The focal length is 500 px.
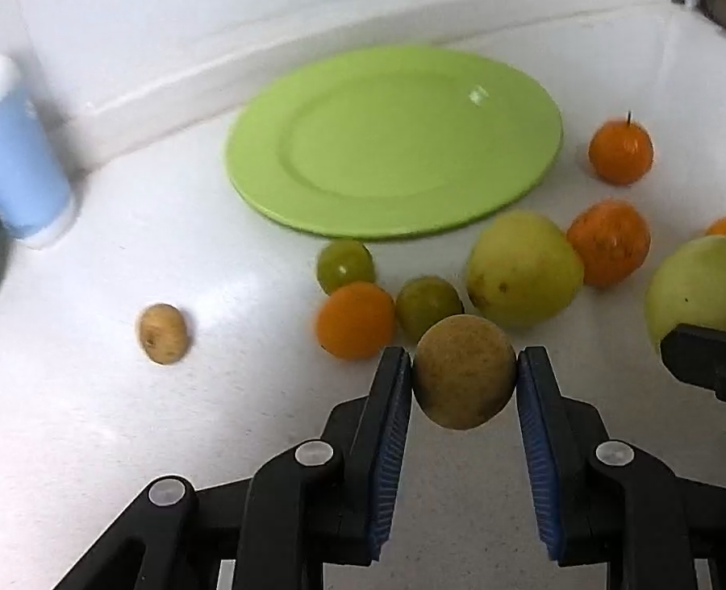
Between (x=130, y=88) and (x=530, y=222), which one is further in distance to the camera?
(x=130, y=88)

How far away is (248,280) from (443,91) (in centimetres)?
20.3

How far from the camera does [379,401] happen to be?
98 mm

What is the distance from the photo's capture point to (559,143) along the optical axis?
268mm

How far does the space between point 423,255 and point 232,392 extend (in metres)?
0.12

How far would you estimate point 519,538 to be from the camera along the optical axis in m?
0.16

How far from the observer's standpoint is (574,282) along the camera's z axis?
19.2cm

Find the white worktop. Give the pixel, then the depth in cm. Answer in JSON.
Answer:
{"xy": [64, 413], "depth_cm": 22.1}

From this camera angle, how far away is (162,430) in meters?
0.21

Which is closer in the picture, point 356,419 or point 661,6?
point 356,419

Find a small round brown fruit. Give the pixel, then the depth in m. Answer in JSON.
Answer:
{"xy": [464, 372], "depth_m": 0.115}

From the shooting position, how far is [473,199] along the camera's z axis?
25.2cm

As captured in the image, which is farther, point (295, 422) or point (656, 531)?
point (295, 422)

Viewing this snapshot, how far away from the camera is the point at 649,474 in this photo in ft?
0.21

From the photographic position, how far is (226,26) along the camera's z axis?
1.130ft

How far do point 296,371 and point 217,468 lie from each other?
2.26 inches

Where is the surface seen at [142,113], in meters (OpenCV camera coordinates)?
(-0.183, -0.137, 0.352)

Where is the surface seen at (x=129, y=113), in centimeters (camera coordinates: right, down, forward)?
(-19.3, -13.5, 34.6)

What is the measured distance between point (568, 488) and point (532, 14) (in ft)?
1.64
